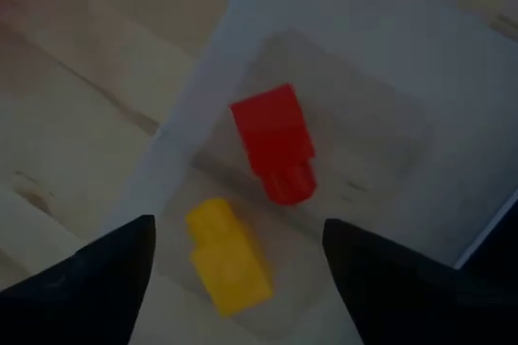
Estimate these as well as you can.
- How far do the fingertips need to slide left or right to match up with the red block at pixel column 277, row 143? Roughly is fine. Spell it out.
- Twenty millimetres right.
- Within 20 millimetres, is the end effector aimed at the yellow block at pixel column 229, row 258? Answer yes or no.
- No.
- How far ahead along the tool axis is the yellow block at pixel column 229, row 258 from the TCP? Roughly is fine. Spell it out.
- Forty-one millimetres.
